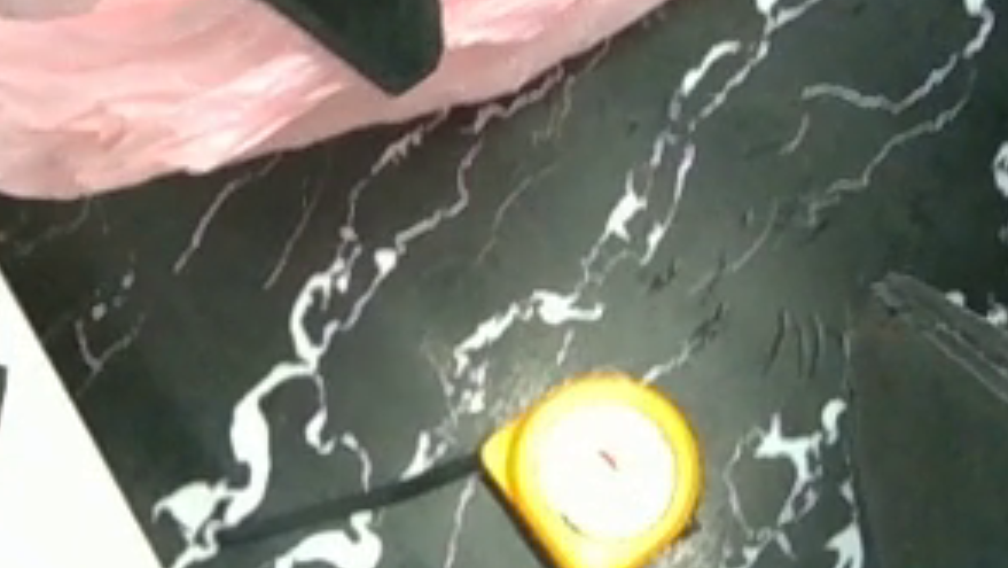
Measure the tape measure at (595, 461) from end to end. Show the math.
Actual span ~ 5.8 cm
Edge pixels: (545, 393), (663, 554)
Span in the image = sqrt((663 - 545)**2 + (554 - 393)**2) = 200 px
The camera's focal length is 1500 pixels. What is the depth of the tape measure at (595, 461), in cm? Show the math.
Depth = focal length * actual span / span in the image = 1500 * 5.8 / 200 = 43.5 cm
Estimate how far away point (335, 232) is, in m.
0.489
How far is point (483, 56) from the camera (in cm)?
47.2
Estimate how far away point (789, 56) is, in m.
0.511
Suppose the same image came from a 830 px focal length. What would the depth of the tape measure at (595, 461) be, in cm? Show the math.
Depth = focal length * actual span / span in the image = 830 * 5.8 / 200 = 24.1 cm
